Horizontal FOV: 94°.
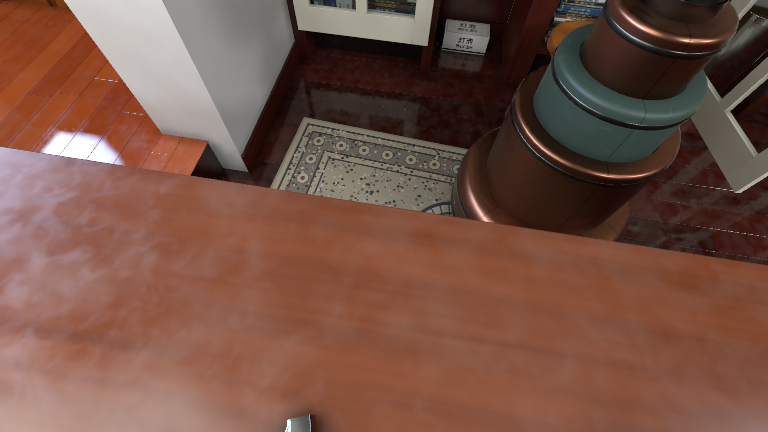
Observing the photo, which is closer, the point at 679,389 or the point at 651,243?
the point at 679,389

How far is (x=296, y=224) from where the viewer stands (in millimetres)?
377

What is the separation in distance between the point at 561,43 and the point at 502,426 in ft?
2.500

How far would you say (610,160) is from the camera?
2.516ft

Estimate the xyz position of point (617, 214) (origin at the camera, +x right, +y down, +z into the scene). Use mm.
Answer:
(661, -4, 1019)

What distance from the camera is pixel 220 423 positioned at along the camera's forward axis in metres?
0.287

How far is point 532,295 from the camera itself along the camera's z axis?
1.132 ft

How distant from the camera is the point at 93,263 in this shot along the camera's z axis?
0.350 metres

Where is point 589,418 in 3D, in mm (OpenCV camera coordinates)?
(168, 166, 295)

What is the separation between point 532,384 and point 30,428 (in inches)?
15.94

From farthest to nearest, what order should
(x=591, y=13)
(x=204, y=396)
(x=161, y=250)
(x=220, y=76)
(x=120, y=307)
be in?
(x=591, y=13)
(x=220, y=76)
(x=161, y=250)
(x=120, y=307)
(x=204, y=396)

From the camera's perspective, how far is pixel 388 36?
143.7 cm

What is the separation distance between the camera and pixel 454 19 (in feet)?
5.505

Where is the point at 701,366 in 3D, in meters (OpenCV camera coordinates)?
(0.280, 0.133, 0.317)

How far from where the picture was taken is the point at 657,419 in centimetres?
29.6

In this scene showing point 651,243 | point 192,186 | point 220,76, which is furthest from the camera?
point 651,243

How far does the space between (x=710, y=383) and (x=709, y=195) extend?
136.5cm

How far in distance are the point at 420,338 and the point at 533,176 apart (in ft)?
2.142

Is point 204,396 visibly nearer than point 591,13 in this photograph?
Yes

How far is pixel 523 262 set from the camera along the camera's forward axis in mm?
362

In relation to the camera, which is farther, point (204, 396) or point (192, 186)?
point (192, 186)

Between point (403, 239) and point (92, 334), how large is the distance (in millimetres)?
294

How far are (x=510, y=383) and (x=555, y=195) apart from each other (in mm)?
648
